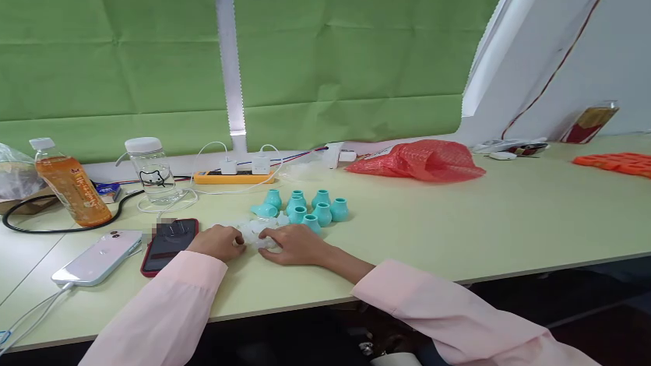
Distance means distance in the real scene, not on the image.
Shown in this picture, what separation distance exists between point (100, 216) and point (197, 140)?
14.98 inches

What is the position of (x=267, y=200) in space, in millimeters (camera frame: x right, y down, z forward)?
(-112, 44, 485)

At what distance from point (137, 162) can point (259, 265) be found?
1.220 ft

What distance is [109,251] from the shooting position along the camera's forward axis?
0.990ft

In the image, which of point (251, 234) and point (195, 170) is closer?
point (251, 234)

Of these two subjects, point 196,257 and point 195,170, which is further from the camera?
point 195,170

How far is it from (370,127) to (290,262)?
0.657 metres

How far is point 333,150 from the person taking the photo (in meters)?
0.783

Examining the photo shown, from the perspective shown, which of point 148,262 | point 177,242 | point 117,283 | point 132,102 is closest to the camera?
point 117,283

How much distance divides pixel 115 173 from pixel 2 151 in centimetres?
24.4

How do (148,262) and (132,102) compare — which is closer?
(148,262)

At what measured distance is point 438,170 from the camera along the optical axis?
31.00 inches

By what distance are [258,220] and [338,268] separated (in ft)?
0.604

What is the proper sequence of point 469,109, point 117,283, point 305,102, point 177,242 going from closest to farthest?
point 117,283 → point 177,242 → point 305,102 → point 469,109

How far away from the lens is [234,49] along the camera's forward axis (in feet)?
2.102

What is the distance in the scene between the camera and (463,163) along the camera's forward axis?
2.380ft

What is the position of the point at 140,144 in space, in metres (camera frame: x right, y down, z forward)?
(-0.350, -0.106, 0.421)

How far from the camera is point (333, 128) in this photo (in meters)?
0.808

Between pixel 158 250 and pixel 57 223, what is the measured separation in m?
0.299

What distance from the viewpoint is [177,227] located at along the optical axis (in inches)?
15.29

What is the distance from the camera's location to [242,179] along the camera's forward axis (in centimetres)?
62.9

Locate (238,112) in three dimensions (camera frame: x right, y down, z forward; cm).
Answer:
(-23.6, -25.6, 68.7)

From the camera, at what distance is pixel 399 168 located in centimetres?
72.7
